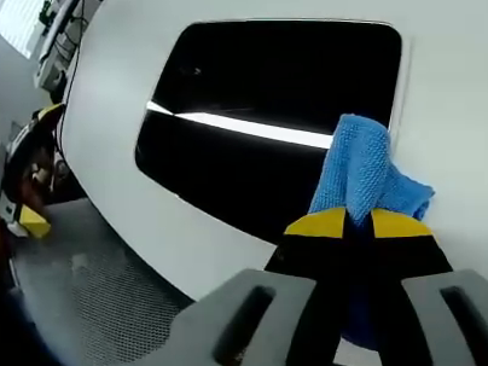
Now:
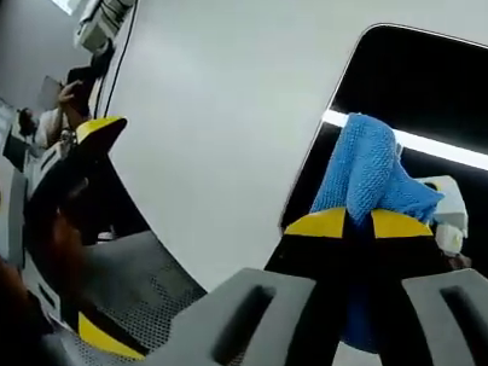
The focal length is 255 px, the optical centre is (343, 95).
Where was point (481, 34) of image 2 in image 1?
[246, 13]
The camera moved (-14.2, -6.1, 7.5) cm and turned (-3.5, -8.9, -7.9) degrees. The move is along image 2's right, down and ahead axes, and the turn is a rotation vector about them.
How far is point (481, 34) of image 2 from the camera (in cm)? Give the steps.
Same point in image 1: (246, 13)
Lens distortion: too large to triangulate
Estimated depth ~ 15.6 cm
